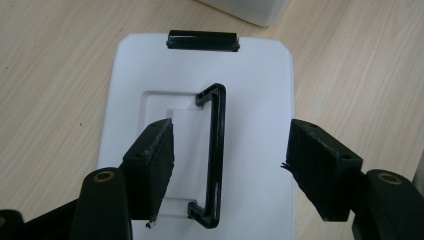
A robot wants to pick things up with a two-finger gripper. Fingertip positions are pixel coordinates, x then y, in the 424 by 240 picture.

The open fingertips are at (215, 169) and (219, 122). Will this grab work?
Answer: No

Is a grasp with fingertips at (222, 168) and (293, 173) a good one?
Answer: No

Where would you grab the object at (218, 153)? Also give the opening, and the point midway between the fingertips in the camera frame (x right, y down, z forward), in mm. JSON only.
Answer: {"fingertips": [[195, 152], [236, 155]], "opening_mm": 33, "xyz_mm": [3, 27, 176]}

